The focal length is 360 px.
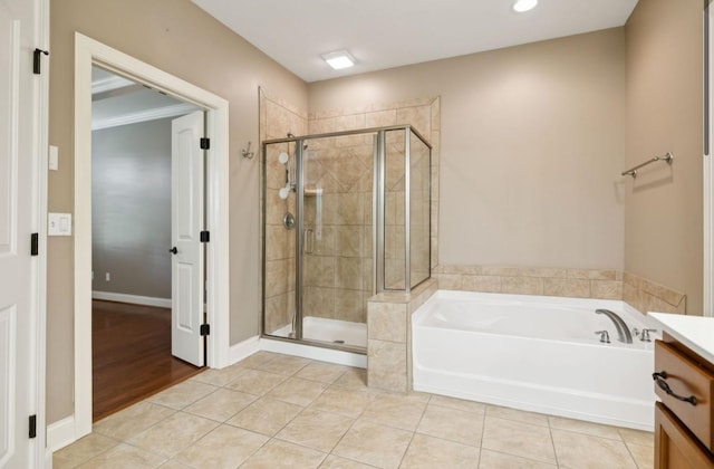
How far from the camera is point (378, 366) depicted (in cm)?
247

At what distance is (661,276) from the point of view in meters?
2.23

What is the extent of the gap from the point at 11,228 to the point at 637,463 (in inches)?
114

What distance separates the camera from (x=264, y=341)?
3197 millimetres

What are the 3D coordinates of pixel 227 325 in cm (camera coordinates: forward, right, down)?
(283, -103, 72)

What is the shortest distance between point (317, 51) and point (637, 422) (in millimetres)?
3546

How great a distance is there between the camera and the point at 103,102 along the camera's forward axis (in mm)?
4527

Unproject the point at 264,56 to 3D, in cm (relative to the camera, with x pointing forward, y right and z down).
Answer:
(326, -84, -163)

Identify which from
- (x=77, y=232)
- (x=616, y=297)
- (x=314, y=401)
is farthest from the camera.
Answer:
(x=616, y=297)

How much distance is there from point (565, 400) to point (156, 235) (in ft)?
16.6

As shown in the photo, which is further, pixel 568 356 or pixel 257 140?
pixel 257 140

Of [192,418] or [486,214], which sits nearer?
[192,418]

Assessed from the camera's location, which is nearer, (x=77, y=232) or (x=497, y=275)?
(x=77, y=232)

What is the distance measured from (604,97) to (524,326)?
1.98 m

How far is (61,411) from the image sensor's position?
1809 millimetres

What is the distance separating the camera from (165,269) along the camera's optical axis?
4.92 metres

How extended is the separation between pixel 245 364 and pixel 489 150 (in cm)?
280

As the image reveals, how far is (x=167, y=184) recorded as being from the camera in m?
4.91

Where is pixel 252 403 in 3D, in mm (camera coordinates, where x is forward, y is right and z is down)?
(2264, -662, 1073)

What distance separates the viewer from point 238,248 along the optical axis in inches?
116

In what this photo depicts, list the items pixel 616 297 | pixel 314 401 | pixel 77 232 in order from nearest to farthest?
pixel 77 232 → pixel 314 401 → pixel 616 297

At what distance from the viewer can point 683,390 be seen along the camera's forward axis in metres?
0.88

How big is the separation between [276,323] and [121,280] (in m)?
3.41
